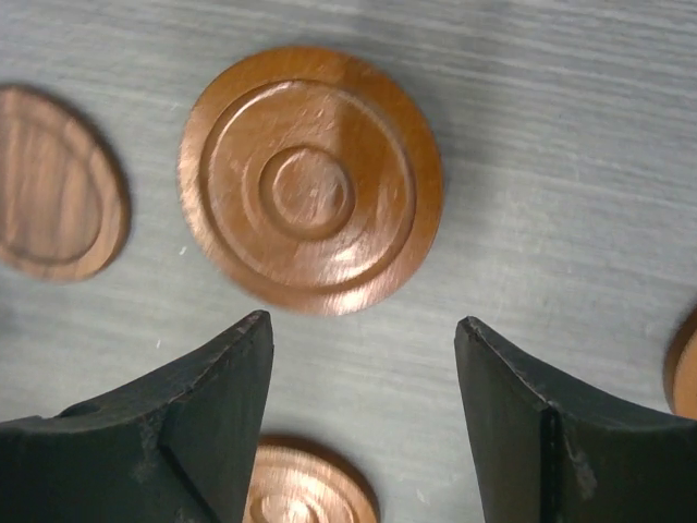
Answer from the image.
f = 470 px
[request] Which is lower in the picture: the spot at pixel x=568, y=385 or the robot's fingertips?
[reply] the spot at pixel x=568, y=385
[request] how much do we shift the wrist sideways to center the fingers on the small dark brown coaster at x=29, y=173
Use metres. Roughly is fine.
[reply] left by 0.15
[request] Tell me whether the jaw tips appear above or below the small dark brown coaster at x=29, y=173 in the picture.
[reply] below
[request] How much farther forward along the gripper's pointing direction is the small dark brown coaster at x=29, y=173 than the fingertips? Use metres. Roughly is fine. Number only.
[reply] 0.08
